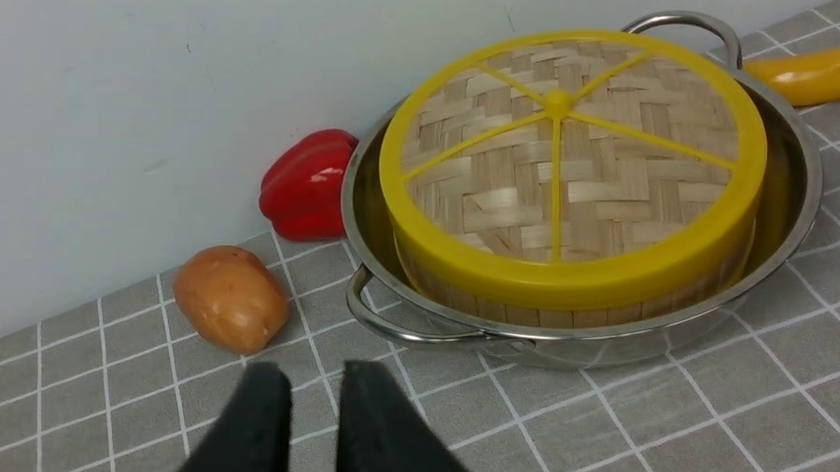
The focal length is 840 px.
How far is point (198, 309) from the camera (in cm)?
54.1
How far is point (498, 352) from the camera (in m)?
0.48
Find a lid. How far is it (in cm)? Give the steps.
Pixel: (572, 175)
Endpoints: (380, 170), (763, 170)
Apparent size = 763 - 380 = 383 px
Physical size ≈ 21.1 cm
Depth = focal length · physical size / apparent size = 840 · 21.1 / 383 = 46.3 cm
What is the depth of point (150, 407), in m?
0.54
